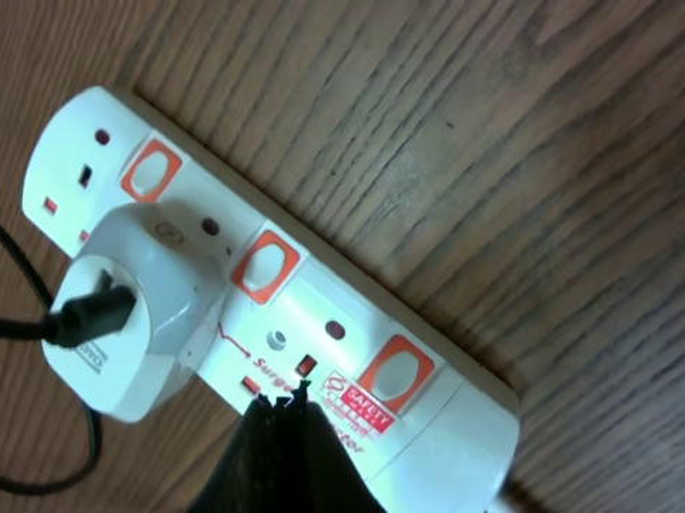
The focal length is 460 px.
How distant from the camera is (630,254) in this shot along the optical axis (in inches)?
5.63

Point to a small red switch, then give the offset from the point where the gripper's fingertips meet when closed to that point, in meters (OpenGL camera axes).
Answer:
(306, 366), offset (-0.002, -0.002, -0.058)

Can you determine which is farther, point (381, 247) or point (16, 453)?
point (16, 453)

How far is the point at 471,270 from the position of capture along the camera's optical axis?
156 millimetres

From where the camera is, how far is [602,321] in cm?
14.9

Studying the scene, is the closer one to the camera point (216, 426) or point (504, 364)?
point (504, 364)

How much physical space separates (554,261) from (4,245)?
0.247 metres

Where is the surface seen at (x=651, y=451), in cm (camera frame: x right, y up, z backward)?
(9.5, -6.0, -15.3)

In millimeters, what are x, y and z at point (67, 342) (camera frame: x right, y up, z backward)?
(-70, -22, -111)

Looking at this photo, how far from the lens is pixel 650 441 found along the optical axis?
0.152 meters

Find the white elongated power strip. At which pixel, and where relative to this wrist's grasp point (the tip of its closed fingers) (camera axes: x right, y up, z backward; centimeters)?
(415, 355), offset (3.2, 0.4, -5.2)

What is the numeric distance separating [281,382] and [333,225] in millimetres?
58

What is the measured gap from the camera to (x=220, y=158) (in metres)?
0.175

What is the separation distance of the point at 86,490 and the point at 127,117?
21.2cm

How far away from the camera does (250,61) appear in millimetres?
164

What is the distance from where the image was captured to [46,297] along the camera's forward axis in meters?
0.220

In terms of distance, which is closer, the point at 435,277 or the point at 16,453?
the point at 435,277

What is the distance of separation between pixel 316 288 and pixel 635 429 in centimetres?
10.9

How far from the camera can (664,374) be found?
147 mm
